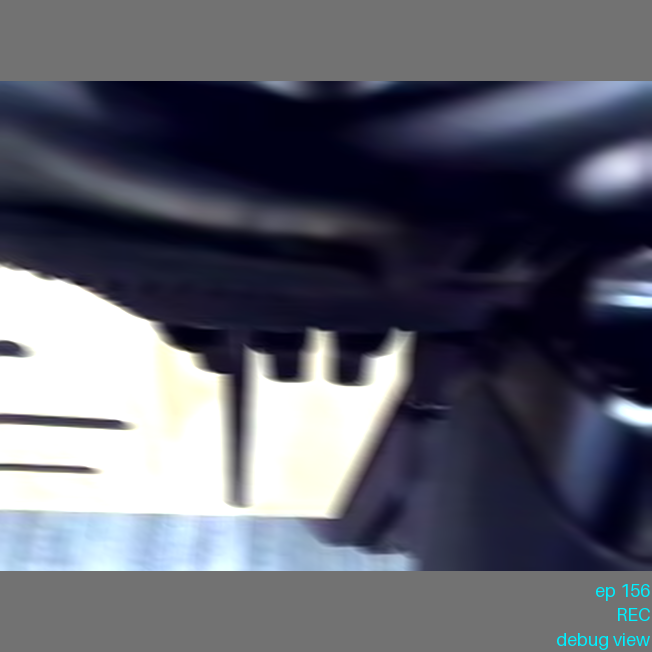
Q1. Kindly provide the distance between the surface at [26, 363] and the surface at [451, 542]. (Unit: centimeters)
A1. 31.3 centimeters

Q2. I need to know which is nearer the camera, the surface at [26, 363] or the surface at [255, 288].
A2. The surface at [255, 288]

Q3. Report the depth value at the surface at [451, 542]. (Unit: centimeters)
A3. 6.2 centimeters

